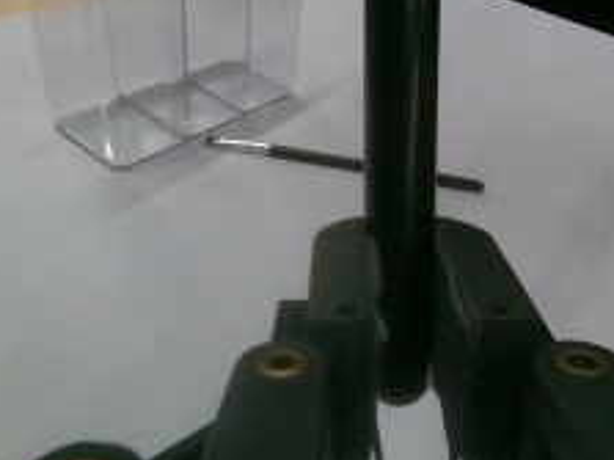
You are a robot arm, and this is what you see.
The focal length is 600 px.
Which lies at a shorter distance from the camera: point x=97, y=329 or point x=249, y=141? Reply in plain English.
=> Looking at point x=97, y=329 and point x=249, y=141, what sits nearer the lens is point x=97, y=329.
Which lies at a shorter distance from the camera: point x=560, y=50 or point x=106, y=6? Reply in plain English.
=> Looking at point x=560, y=50 and point x=106, y=6, what sits nearer the lens is point x=106, y=6.
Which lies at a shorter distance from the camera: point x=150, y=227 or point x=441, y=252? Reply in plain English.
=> Looking at point x=150, y=227 and point x=441, y=252, what sits nearer the lens is point x=441, y=252.
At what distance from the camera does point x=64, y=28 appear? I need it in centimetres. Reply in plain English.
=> From the viewpoint of this photo, point x=64, y=28 is 26.3 cm away.
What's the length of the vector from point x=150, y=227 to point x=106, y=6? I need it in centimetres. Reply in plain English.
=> Measured in 3D, the distance from point x=150, y=227 to point x=106, y=6 is 9.1 cm.
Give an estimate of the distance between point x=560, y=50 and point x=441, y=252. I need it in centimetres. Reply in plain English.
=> From point x=560, y=50 to point x=441, y=252 it is 44.1 cm.
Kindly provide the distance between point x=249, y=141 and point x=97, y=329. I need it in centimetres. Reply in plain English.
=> The distance of point x=249, y=141 from point x=97, y=329 is about 13.4 cm.
